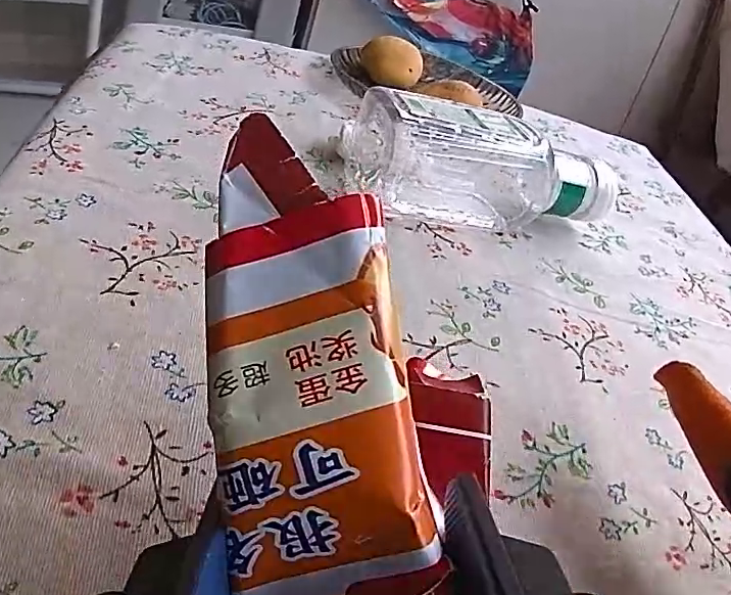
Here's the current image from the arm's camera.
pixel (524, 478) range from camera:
21 centimeters
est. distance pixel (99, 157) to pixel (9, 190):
5 centimeters
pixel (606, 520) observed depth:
20 centimeters
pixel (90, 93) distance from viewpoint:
34 centimeters
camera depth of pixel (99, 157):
29 centimeters
